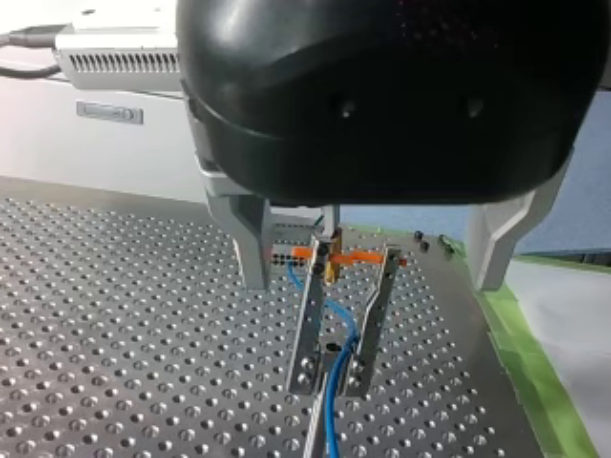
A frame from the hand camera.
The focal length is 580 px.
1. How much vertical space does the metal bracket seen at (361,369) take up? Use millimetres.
161 mm.
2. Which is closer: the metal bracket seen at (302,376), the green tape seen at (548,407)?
The metal bracket.
